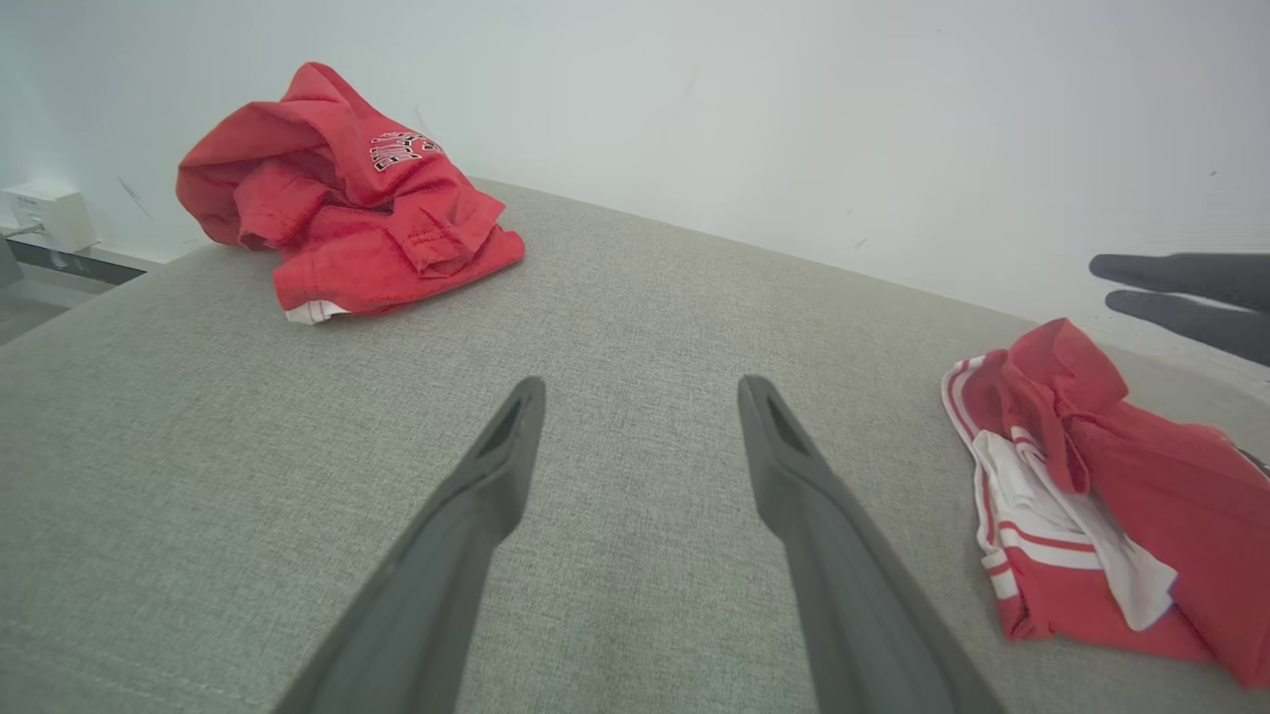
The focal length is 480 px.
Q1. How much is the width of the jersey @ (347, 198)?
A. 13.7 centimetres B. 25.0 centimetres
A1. A. 13.7 centimetres

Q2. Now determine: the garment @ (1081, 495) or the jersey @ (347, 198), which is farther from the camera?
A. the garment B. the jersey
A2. B. the jersey

